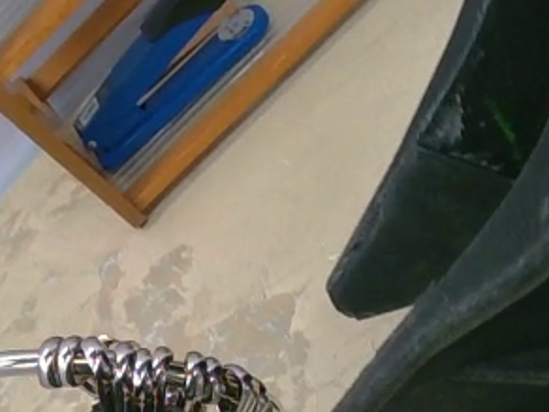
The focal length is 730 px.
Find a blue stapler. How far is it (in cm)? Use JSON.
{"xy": [181, 57], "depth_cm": 49.7}
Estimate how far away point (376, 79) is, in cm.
44.9
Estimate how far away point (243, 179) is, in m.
0.47
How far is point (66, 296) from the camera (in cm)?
50.9
